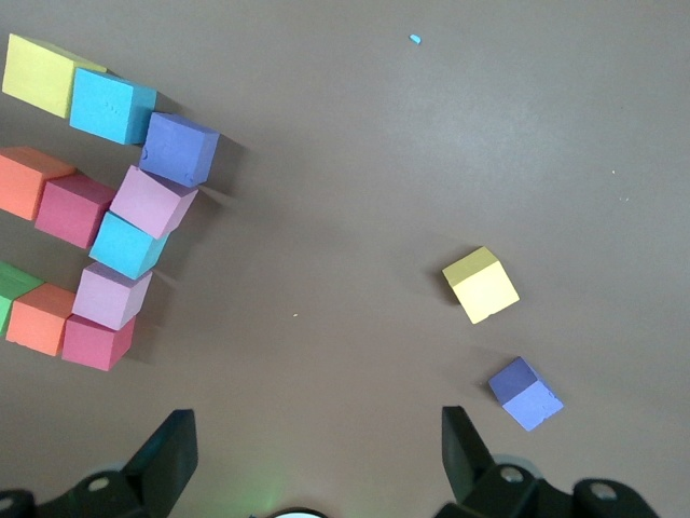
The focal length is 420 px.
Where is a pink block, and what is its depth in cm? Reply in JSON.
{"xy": [152, 202], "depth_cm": 46.0}
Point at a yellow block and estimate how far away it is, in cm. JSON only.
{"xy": [39, 69], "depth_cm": 41.9}
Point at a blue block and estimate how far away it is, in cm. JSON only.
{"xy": [178, 151], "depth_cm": 44.4}
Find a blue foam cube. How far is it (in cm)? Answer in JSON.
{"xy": [113, 107], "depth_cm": 43.0}
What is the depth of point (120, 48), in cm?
46.6
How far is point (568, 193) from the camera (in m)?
0.515
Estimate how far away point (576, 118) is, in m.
0.487
